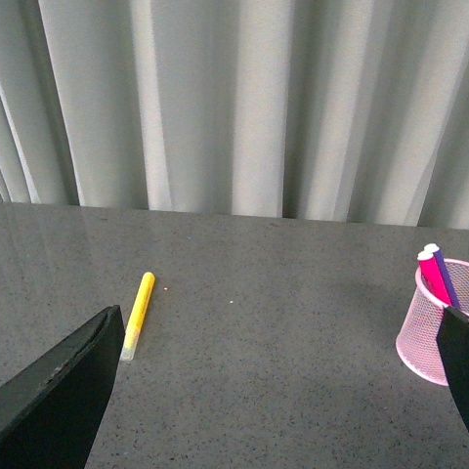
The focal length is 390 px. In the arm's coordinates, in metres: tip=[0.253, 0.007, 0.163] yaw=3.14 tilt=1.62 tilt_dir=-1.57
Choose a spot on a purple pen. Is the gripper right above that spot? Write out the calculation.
Purple pen: pixel (431, 248)
Spot straight below the gripper: below the image
Error right in the image ≈ 0.180 m
Error up in the image ≈ 0.249 m
Image right, in the arm's axes = (cos(yaw), sin(yaw)) = (cos(3.14), sin(3.14)) = (-1.000, 0.002)
Image up, in the arm's axes = (-sin(yaw), cos(yaw)) = (-0.002, -1.000)
Move = error right * image right + error up * image up = 0.180 * (-1.000, 0.002) + 0.249 * (-0.002, -1.000) = (-0.180, -0.249) m
Target = tip + move = (0.253, 0.007) + (-0.180, -0.249) = (0.073, -0.242) m
Distance to move = sqrt((-0.180)^2 + (-0.249)^2) = 0.307 m
Lined up (within 0.02 m)? 0.307 >= 0.02, so no
